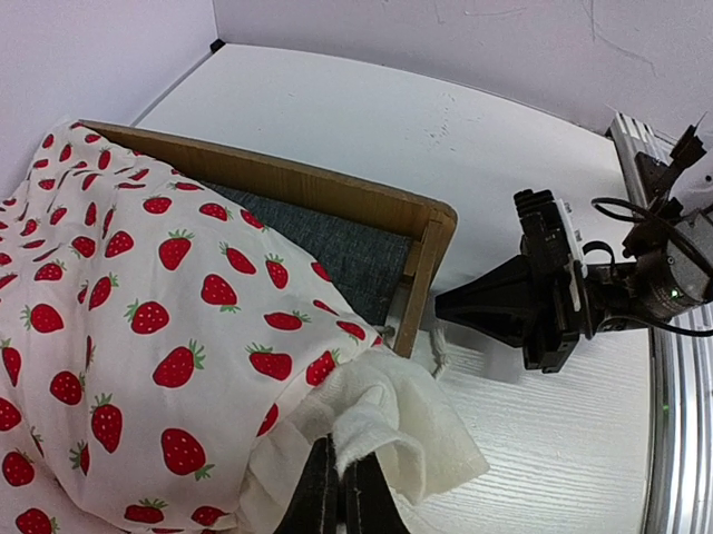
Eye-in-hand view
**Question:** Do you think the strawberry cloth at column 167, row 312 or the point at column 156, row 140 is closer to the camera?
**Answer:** The strawberry cloth at column 167, row 312 is the nearer one.

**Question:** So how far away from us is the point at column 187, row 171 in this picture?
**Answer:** It's about 29.7 cm away.

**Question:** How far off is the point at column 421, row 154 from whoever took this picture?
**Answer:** I'd say 44.3 cm.

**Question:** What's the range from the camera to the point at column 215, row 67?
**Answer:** About 55.2 cm.

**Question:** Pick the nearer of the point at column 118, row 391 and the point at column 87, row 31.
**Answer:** The point at column 118, row 391 sits closer.

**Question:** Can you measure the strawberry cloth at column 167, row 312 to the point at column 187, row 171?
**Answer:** About 17.8 cm apart.

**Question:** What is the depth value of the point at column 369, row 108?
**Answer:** That's 49.0 cm.

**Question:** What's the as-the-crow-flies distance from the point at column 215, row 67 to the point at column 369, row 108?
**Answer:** 28.1 cm

